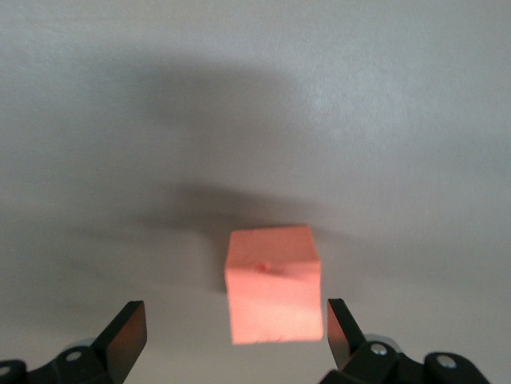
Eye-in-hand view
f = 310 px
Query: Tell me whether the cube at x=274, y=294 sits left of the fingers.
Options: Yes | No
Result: No
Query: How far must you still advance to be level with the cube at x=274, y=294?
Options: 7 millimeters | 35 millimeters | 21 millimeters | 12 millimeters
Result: 35 millimeters
